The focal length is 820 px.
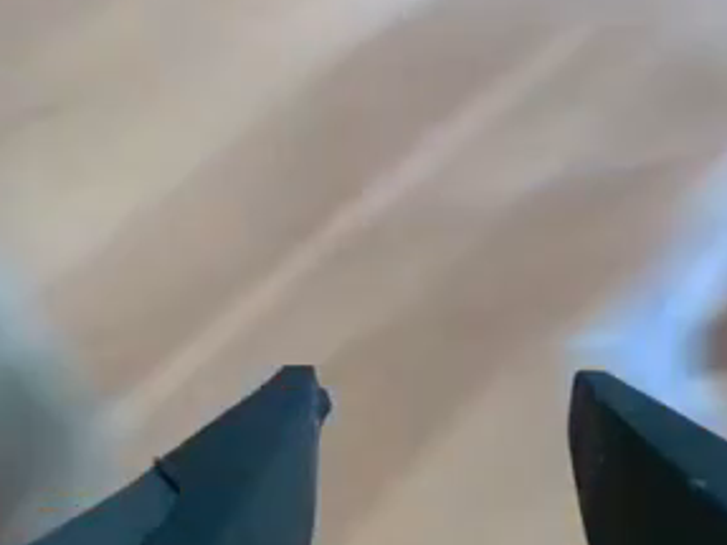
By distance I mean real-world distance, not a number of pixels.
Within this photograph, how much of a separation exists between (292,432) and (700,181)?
14.18 inches

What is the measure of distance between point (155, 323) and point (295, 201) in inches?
2.76

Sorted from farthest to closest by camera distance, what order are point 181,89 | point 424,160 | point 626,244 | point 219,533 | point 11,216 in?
point 626,244 → point 424,160 → point 181,89 → point 11,216 → point 219,533

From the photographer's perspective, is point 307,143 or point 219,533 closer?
point 219,533

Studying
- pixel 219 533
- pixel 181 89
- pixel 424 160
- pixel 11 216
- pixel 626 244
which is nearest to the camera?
pixel 219 533

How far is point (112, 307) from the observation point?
0.284 m

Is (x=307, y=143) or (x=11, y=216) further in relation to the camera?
(x=307, y=143)

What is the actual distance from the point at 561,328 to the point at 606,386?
0.264 m

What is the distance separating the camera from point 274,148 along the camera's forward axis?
1.036 ft

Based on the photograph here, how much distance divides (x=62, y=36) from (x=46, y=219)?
0.218 ft

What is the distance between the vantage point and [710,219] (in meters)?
0.394

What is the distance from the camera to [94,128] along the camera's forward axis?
29.0cm

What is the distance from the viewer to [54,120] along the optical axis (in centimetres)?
28.5

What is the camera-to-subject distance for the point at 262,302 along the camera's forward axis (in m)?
0.305

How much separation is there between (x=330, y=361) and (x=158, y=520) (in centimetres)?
24.6

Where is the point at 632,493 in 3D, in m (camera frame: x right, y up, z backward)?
(0.027, -0.022, -0.083)

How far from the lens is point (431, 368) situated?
327 millimetres

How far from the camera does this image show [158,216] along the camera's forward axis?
295mm

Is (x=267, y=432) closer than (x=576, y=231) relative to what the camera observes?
Yes

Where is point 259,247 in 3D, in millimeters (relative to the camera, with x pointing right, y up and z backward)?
(-39, 10, -307)

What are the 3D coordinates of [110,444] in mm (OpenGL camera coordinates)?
(-85, -58, -277)

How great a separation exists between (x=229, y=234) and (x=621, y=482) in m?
0.234

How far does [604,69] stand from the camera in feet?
1.260
